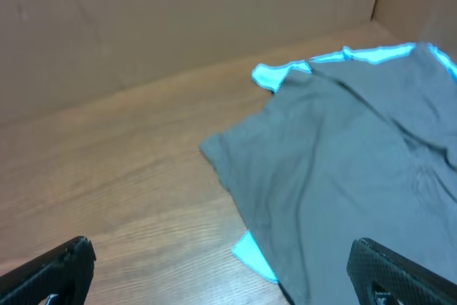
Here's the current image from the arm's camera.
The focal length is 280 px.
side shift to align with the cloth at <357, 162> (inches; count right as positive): 8.0
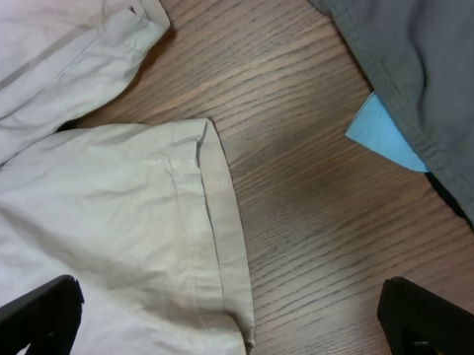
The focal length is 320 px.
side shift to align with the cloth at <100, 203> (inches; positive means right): -5.2
